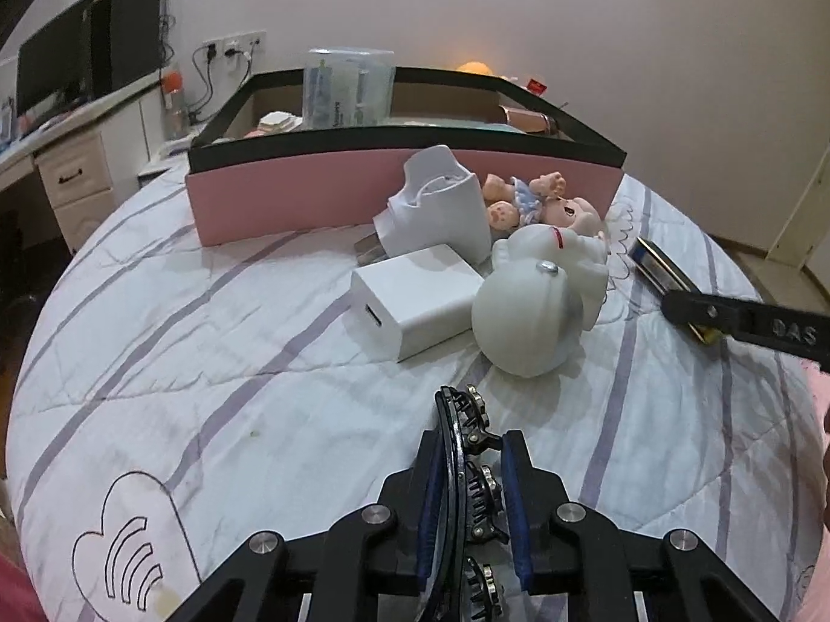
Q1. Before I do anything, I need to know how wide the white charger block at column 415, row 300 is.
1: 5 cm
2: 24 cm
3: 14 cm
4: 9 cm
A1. 1

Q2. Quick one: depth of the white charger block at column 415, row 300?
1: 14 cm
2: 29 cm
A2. 1

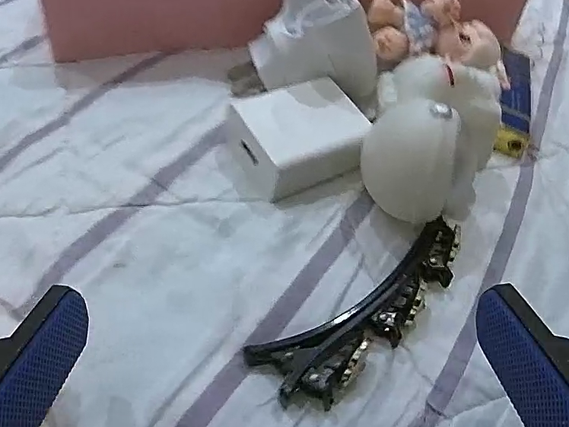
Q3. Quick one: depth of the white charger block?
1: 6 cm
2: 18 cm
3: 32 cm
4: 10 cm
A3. 2

